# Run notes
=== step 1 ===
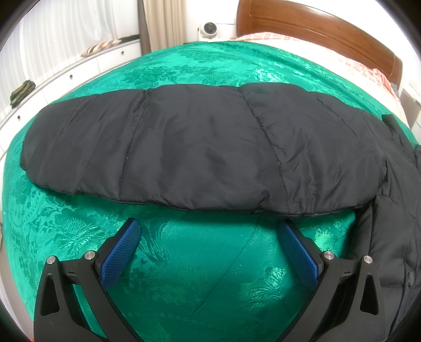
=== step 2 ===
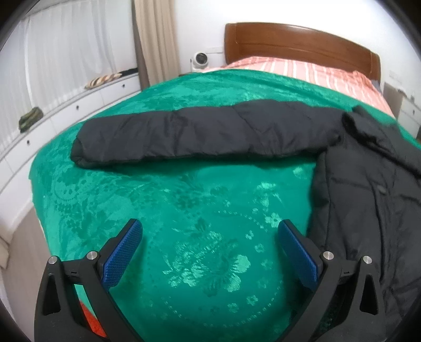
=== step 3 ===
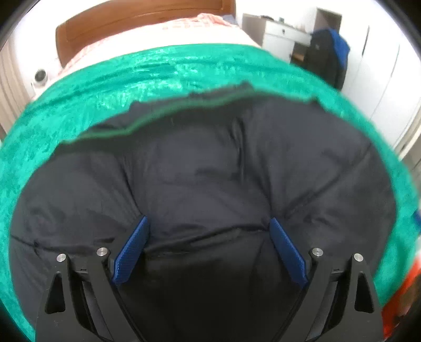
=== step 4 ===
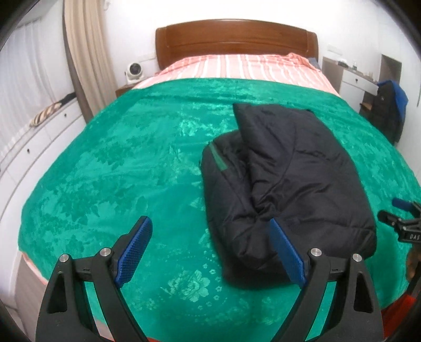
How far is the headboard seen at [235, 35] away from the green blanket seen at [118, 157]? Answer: approx. 167.7 cm
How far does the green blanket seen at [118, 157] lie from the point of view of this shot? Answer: approx. 41.8 cm
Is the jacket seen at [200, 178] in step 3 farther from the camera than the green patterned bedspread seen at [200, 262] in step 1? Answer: yes
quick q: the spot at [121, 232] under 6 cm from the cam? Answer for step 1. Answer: no
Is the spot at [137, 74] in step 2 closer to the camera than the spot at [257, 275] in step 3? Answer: no
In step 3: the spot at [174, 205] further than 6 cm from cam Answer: yes
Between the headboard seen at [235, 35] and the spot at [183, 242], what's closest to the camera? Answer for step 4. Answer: the spot at [183, 242]
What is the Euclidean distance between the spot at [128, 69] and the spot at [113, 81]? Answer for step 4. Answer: approx. 37.2 cm
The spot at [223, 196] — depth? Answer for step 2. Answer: approx. 15.5 cm
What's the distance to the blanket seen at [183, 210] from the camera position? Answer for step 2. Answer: approx. 14.5 cm
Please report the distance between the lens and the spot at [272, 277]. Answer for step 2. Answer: approx. 9.1 cm
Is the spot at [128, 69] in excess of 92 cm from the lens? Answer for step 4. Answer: yes
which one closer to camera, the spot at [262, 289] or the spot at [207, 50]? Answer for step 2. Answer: the spot at [262, 289]
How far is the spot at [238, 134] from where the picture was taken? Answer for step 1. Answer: approx. 11.4 cm
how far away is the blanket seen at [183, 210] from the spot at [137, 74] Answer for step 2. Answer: approx. 203.7 cm
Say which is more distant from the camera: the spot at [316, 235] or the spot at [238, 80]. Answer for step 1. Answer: the spot at [238, 80]
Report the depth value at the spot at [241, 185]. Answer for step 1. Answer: approx. 8.8 cm
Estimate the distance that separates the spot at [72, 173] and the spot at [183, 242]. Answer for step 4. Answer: approx. 43.5 cm
